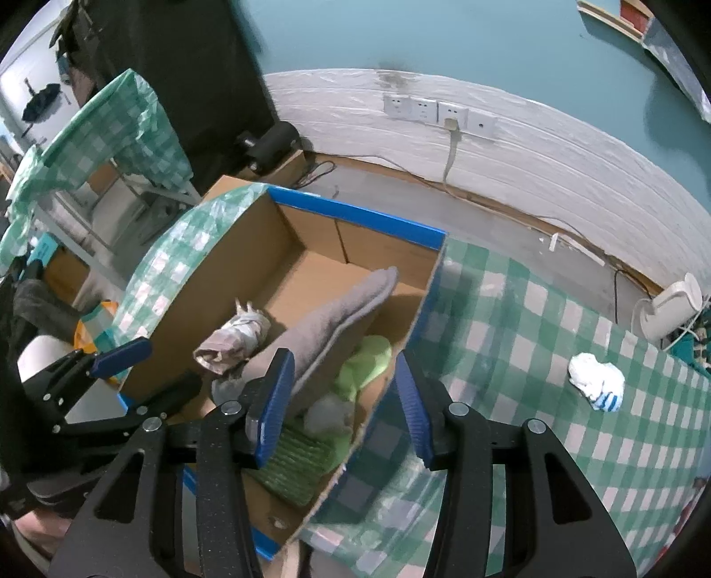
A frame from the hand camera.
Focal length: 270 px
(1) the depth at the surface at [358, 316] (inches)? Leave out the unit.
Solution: 9.1
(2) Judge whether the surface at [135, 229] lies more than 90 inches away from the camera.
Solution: No.
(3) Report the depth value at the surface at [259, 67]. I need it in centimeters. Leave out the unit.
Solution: 75.6
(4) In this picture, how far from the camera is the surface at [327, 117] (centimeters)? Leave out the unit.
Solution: 86.7
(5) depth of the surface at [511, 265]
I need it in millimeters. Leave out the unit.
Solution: 296
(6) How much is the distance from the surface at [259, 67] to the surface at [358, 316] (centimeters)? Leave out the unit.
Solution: 106.2
